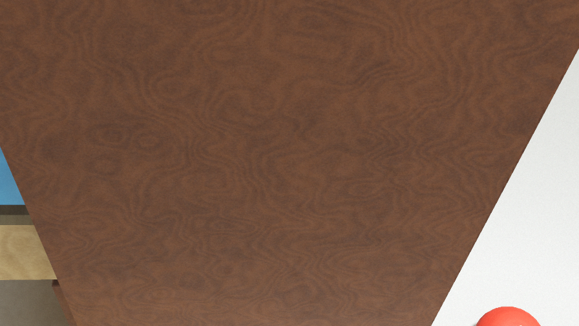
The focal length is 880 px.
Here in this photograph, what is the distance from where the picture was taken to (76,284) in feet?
2.225

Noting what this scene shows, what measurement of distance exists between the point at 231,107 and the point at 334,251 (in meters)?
0.199

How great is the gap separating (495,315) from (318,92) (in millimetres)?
397

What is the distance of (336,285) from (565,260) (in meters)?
0.298

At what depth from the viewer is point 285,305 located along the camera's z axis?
730 millimetres

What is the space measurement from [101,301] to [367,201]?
0.845 feet

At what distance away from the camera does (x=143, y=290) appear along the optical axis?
69.4 cm

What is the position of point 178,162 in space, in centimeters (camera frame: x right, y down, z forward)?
(-6.7, -0.1, 52.8)

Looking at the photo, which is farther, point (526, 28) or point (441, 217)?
point (441, 217)

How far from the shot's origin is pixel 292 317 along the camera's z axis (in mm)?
754

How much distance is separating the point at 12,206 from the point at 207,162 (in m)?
0.269

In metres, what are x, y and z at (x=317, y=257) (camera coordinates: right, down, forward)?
(0.021, 0.070, 0.652)

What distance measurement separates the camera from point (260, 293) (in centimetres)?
70.7

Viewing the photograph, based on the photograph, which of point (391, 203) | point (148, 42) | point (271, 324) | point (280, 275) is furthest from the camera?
point (271, 324)

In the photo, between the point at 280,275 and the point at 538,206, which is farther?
the point at 538,206

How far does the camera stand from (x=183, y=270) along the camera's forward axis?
2.177 ft

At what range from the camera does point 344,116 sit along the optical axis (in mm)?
493

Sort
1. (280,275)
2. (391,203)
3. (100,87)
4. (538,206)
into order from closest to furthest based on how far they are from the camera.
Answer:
(100,87)
(391,203)
(280,275)
(538,206)

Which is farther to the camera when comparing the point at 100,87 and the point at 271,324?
the point at 271,324

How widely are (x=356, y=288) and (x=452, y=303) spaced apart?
17.9 centimetres

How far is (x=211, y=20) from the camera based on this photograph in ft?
1.372

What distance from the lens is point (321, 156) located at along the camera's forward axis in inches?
20.79

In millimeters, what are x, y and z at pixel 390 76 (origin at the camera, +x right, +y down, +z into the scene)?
(53, -45, 462)
